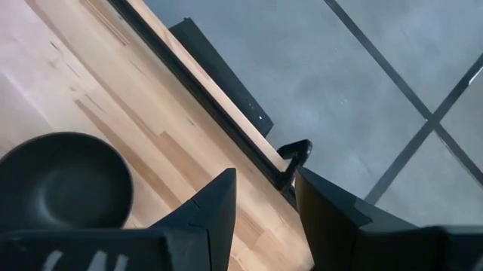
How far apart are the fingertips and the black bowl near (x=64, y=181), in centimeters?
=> 33.6 centimetres
